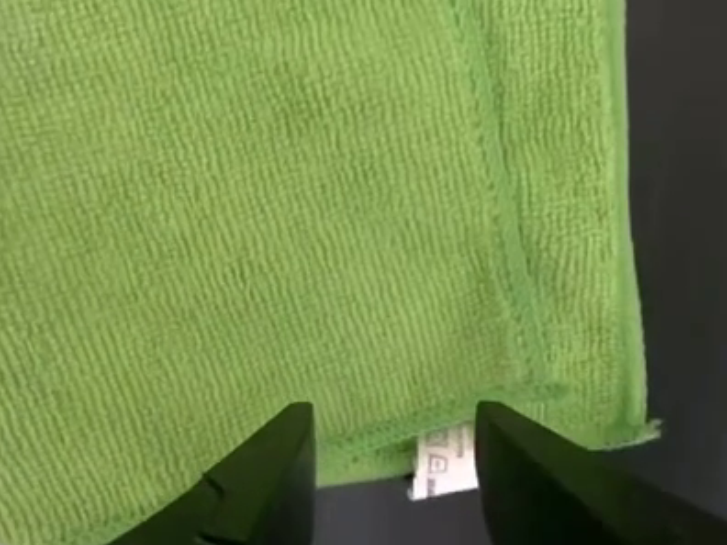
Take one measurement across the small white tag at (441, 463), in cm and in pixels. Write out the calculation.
Actual size: about 1.6 cm
Opposite edges: (439, 431), (443, 494)
Apparent size = sqrt((443 - 439)^2 + (494 - 431)^2) = 63 px
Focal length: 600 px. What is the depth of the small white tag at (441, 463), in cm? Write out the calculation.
Distance = focal length * actual size / apparent size = 600 * 1.6 / 63 = 15.2 cm
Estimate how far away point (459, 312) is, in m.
0.142
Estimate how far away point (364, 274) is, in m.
0.138
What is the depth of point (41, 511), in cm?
13.1
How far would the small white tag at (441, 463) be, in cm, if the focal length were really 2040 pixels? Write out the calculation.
Distance = focal length * actual size / apparent size = 2040 * 1.6 / 63 = 51.8 cm
